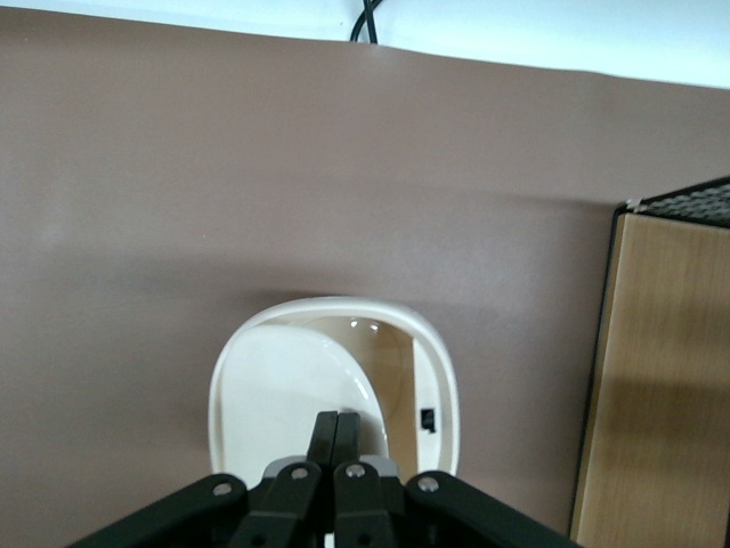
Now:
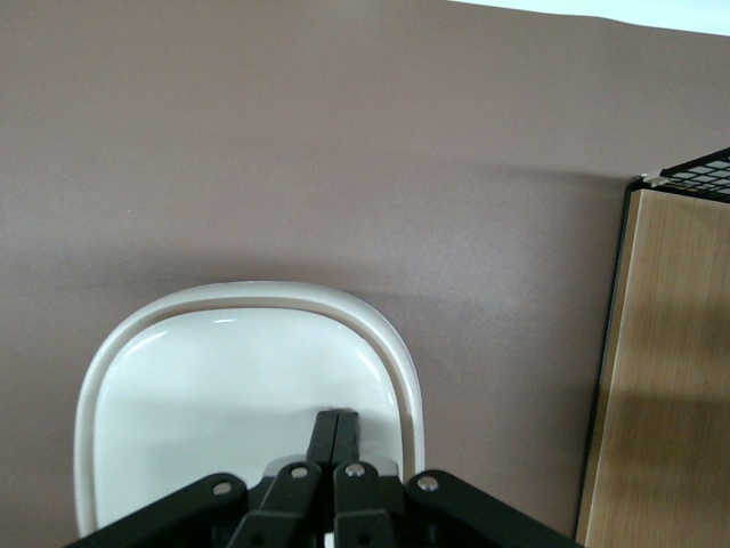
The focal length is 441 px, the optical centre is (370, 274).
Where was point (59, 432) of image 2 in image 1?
[150, 417]
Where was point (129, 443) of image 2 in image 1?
[252, 413]
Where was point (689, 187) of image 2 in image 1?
[664, 213]
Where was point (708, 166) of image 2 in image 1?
[677, 198]
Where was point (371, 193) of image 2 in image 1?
[403, 219]
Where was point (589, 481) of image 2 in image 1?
[585, 454]
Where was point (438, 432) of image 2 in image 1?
[461, 415]
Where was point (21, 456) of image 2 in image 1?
[120, 436]
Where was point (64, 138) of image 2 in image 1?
[151, 177]
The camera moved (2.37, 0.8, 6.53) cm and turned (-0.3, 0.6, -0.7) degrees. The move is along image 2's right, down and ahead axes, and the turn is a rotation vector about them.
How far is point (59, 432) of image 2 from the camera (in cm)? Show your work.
Match in image 1: (150, 417)
Lens distortion: small
With the camera's turn undone = (150, 417) rotated by (0.3, -0.6, 0.7) degrees = (143, 412)
Disparity in x = 143 - 59 = 84 px
Pixels from centre = 143 - 370 = -227 px
Depth = (focal length · move right - pixels from centre · move ahead) / disparity = (441 · 2.37 - (-227) · 6.53) / 84 = (1045.17 - (-1482.31)) / 84 = 2527.48 / 84 = 30.1 cm
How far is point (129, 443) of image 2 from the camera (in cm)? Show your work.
Match in image 1: (252, 413)
Lens distortion: small
With the camera's turn undone = (252, 413) rotated by (0.3, -0.6, 0.7) degrees = (246, 409)
Disparity in x = 246 - 129 = 117 px
Pixels from centre = 246 - 370 = -124 px
Depth = (focal length · move right - pixels from centre · move ahead) / disparity = (441 · 2.37 - (-124) · 6.53) / 117 = (1045.17 - (-809.72)) / 117 = 1854.89 / 117 = 15.9 cm
